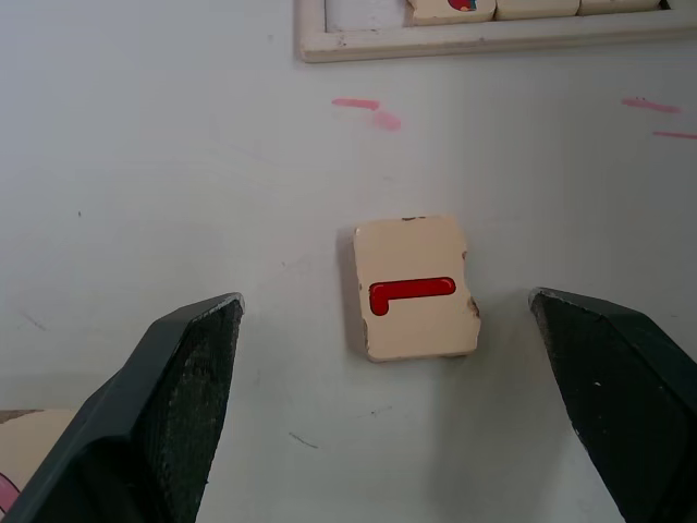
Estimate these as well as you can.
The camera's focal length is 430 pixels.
What would you say the width of the tile seen at column 419, row 313 is?
Options: 0.007 metres | 0.013 metres | 0.025 metres
0.025 metres
